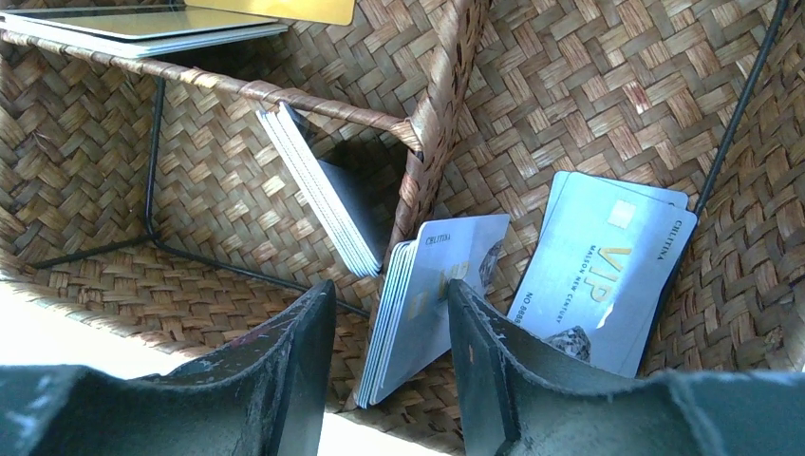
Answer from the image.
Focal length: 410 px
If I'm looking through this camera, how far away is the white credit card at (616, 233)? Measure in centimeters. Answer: Roughly 17.8 cm.
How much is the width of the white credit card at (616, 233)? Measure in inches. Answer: 2.2 in
